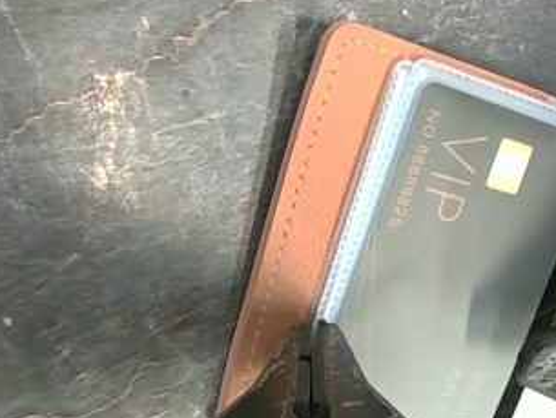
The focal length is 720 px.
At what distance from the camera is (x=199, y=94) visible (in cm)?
13.1

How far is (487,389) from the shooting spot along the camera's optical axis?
16.7cm

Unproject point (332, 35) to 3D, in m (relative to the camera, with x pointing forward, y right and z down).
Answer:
(0.137, 0.011, -0.033)

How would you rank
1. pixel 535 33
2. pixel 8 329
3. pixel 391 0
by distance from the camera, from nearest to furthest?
1. pixel 8 329
2. pixel 391 0
3. pixel 535 33

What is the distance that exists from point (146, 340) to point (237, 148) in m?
0.040

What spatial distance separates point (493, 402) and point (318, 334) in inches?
2.30

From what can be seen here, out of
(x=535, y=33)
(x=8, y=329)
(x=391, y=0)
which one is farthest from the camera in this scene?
(x=535, y=33)

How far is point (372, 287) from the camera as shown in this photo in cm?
15.1

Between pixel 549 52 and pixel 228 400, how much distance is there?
0.111m

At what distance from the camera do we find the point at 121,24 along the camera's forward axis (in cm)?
12.1

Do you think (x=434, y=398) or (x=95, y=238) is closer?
(x=95, y=238)

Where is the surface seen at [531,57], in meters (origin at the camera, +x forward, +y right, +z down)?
(0.168, 0.060, -0.036)

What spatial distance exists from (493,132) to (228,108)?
0.188 ft

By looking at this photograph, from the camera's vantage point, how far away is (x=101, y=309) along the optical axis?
0.131m

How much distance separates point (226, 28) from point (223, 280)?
0.048 metres

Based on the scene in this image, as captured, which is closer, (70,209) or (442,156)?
(70,209)

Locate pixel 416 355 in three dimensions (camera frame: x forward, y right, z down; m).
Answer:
(0.158, 0.031, 0.033)

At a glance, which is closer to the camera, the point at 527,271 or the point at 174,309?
the point at 174,309

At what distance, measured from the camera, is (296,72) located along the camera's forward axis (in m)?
0.139

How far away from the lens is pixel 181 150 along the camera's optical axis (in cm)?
13.1

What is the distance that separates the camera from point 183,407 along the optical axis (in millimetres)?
144

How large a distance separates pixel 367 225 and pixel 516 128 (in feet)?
0.130

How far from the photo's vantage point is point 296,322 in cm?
14.8
